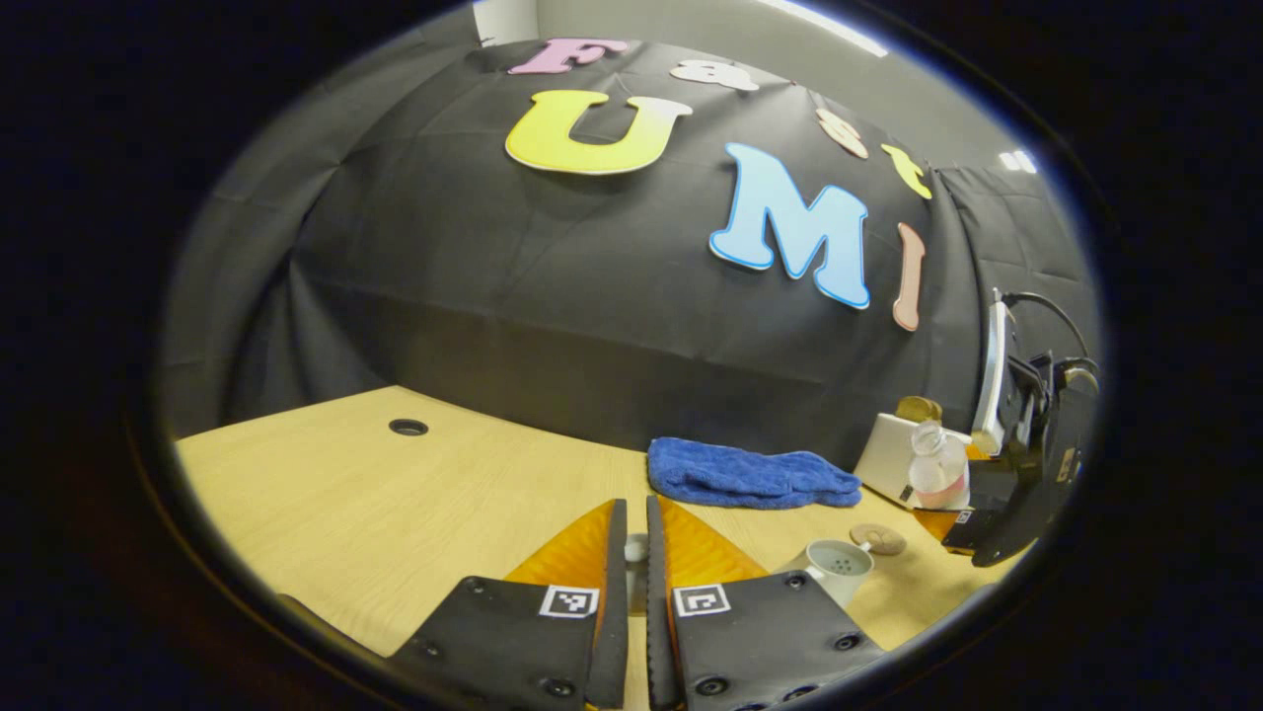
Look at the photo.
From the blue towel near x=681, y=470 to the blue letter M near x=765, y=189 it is 60 cm.
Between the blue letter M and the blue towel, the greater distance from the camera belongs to the blue letter M.
